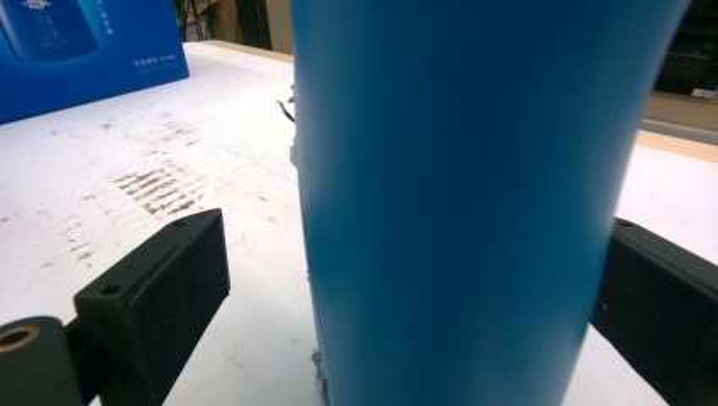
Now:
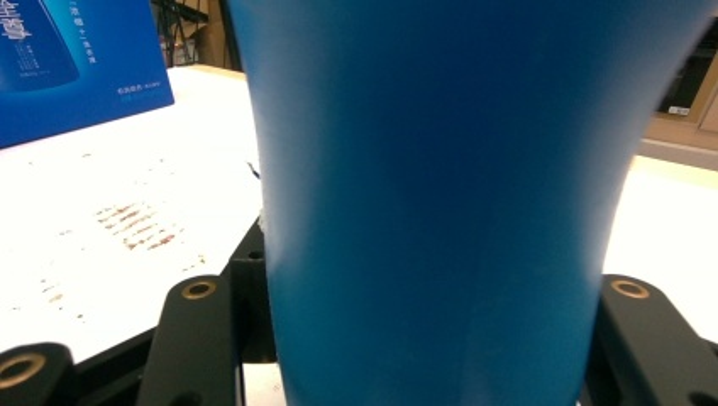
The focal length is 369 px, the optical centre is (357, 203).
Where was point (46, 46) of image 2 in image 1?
[65, 17]
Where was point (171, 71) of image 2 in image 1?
[186, 45]
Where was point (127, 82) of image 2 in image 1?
[144, 54]
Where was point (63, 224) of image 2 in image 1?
[87, 189]
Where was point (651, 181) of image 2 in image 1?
[671, 158]
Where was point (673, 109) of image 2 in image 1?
[697, 92]
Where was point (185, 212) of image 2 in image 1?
[203, 180]
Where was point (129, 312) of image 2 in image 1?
hidden
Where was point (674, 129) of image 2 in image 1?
[699, 113]
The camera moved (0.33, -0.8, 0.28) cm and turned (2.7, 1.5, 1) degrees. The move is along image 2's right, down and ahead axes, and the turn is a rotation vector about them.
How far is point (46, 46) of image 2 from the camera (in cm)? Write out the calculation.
In image 1: (65, 17)
Lens distortion: small
Corrected for the turn = (65, 17) rotated by (-2.7, -1.5, -1) degrees = (53, 40)
Parallax in x = 53 - 46 = 7 px, too small to triangulate
Depth by eye ≈ 34.1 cm
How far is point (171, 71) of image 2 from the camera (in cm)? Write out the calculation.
In image 1: (186, 45)
Lens distortion: small
Corrected for the turn = (186, 45) rotated by (-2.7, -1.5, -1) degrees = (175, 66)
Parallax in y = 66 - 71 = -5 px, too small to triangulate
Depth by eye ≈ 62.0 cm
